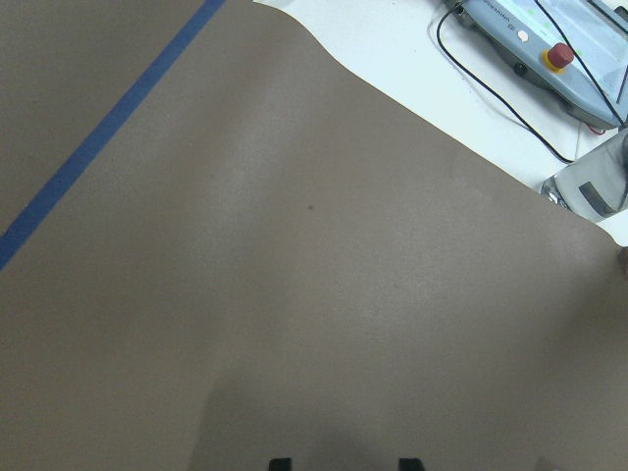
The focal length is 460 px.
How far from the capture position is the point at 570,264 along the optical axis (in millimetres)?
344

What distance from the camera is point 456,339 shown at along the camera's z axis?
284 mm

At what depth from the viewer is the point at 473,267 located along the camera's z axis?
0.309 m

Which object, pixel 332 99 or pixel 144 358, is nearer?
pixel 144 358

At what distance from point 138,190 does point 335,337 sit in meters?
0.133

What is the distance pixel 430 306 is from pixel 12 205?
23.5cm

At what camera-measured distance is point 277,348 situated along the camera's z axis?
0.240 m

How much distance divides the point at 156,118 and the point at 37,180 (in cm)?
7.1

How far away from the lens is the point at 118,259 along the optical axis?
22.7cm

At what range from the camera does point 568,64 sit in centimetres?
54.7

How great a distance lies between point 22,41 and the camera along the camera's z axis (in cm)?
24.9

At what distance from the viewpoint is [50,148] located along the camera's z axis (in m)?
0.234

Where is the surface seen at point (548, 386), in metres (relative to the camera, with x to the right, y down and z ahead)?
(0.152, 0.097, 0.297)

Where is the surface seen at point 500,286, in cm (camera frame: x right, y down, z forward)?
(12.7, 3.3, 31.2)

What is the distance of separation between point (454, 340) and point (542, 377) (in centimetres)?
6.9

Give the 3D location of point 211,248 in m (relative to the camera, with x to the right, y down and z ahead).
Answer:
(-0.056, 0.006, 0.247)

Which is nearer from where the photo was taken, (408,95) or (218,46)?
(218,46)

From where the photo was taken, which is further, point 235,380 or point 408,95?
point 408,95

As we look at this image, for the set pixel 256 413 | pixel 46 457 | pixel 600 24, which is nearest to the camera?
pixel 46 457

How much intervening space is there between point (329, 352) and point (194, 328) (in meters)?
0.074

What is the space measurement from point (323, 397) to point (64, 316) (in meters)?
0.133

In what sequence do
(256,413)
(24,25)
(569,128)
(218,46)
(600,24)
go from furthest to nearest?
1. (600,24)
2. (569,128)
3. (218,46)
4. (24,25)
5. (256,413)

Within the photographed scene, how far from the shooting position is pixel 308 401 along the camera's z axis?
0.777ft
